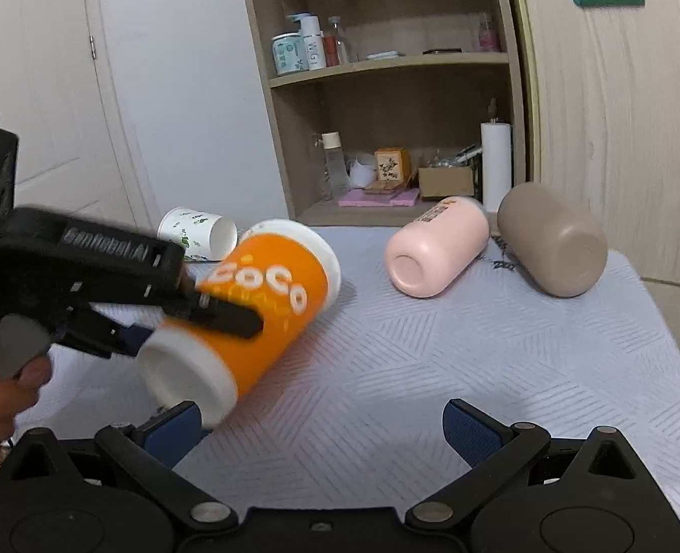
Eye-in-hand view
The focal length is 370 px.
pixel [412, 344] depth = 264 mm.
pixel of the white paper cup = [196, 232]
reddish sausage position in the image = Reddish sausage not visible.
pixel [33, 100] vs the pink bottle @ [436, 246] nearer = The pink bottle @ [436, 246].
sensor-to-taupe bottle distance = 267 mm.
